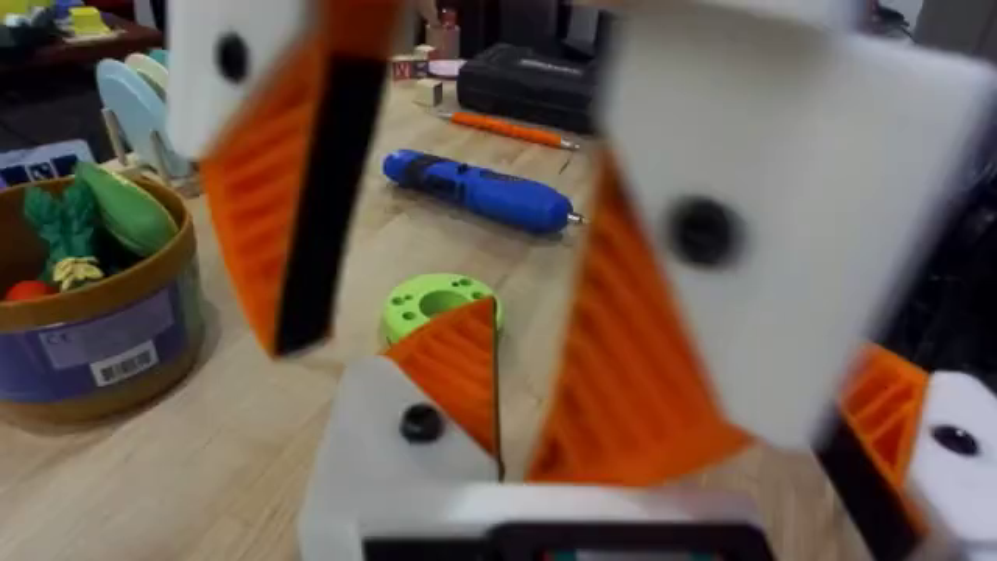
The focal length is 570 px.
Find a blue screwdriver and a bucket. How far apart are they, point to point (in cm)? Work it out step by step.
Blue screwdriver: pixel (517, 201), depth ≈ 53.4 cm
Bucket: pixel (102, 340), depth ≈ 29.9 cm
Offset in the image plane ≈ 25.4 cm
Depth offset = 53.4 - 29.9 = 23.5 cm
Distance = sqrt(offset in the image plane^2 + depth offset^2) = sqrt(25.4^2 + 23.5^2) = 34.6 cm
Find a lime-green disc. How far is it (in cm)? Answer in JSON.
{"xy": [438, 293], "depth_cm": 43.6}
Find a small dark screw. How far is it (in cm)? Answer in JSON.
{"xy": [421, 427], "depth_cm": 10.8}
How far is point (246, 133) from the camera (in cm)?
15.7
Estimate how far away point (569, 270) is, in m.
0.51
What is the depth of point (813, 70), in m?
0.07
